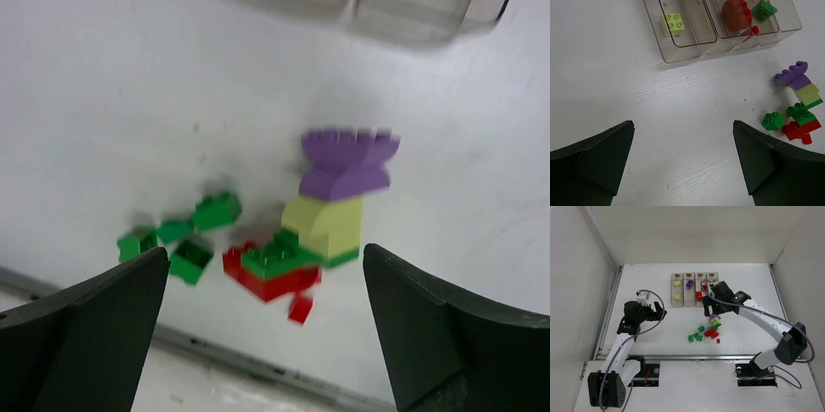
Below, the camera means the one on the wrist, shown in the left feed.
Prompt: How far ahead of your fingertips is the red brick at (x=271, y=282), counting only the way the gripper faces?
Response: about 3.9 cm

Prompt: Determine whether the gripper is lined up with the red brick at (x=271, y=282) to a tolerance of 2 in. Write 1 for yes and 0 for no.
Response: 0

